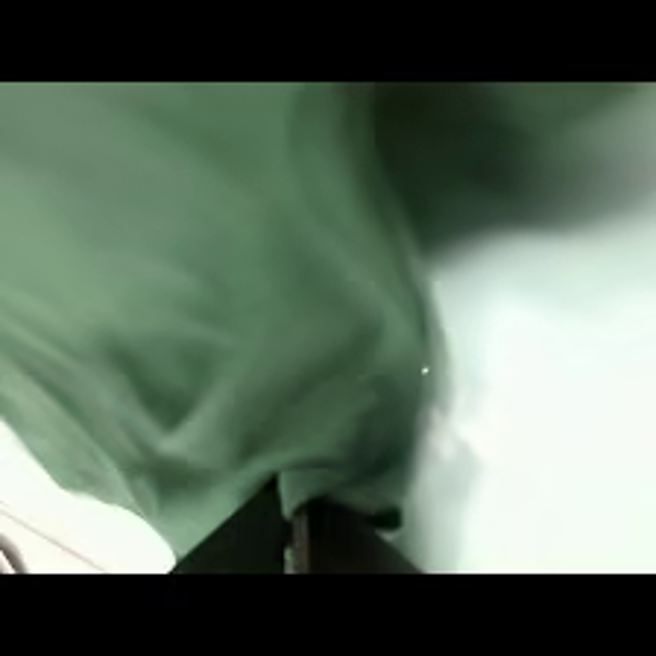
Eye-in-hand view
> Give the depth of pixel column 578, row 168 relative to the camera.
15.0 centimetres
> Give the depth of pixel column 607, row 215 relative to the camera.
15.3 centimetres
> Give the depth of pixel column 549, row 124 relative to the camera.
14.8 centimetres
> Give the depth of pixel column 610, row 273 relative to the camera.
16.0 centimetres
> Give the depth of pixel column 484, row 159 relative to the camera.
16.2 centimetres
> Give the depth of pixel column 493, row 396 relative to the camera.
20.3 centimetres
